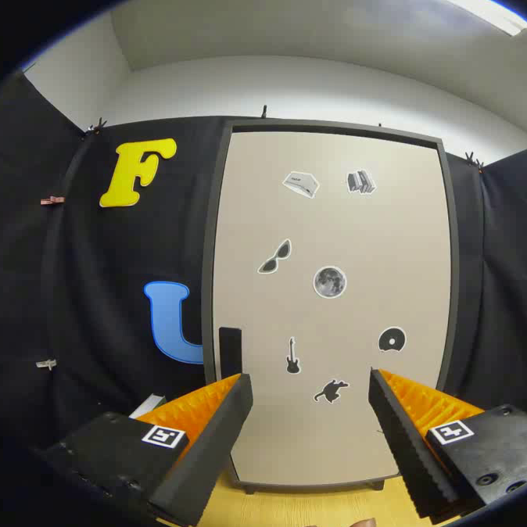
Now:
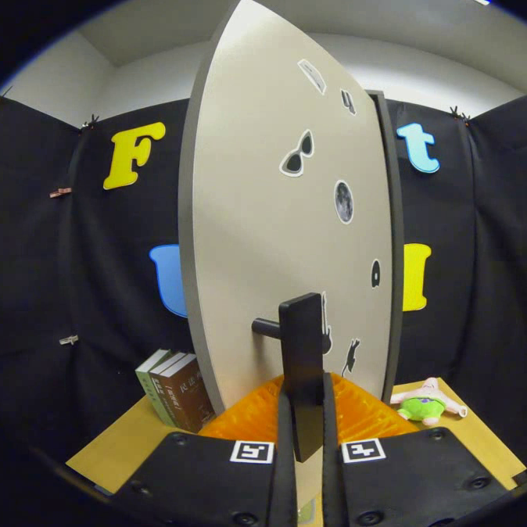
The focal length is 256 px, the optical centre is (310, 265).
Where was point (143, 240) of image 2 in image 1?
[138, 271]
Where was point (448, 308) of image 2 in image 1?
hidden
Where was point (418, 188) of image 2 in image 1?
hidden
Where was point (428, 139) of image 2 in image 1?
hidden
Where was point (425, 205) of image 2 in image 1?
hidden
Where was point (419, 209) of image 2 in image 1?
hidden
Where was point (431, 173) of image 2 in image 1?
hidden
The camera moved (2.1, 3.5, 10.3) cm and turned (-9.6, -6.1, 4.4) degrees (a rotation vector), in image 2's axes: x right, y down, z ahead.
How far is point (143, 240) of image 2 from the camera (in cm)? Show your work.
Match in image 1: (138, 271)
Lens distortion: too large to triangulate
Depth ~ 69.5 cm
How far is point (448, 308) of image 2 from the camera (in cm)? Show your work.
Match in image 1: hidden, so can't triangulate
Depth ~ 86.1 cm
